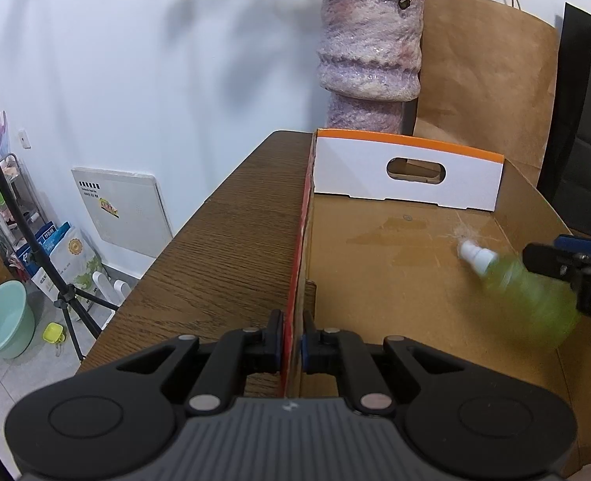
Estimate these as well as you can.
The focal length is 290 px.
Guess how far the spot at (x=195, y=6) is from the lens.
Answer:
Roughly 37.6 cm from the viewpoint.
Report the depth value at the spot at (x=484, y=112).
Answer:
It's about 30.4 cm away.
Please report the distance between the lens and the spot at (x=431, y=300).
Answer:
About 20.9 cm from the camera.
Could you estimate how far the spot at (x=400, y=265) is from the camera?
Answer:
Looks like 23.8 cm.
Distance, the spot at (x=195, y=6) to the spot at (x=391, y=419)?
Answer:
59.3 cm or so.
From where this photo was taken, how far away is the spot at (x=391, y=419)?
Answer:
Close to 5.3 cm.
What depth does the camera see the spot at (x=432, y=172) at?
Answer:
I'd estimate 30.3 cm.
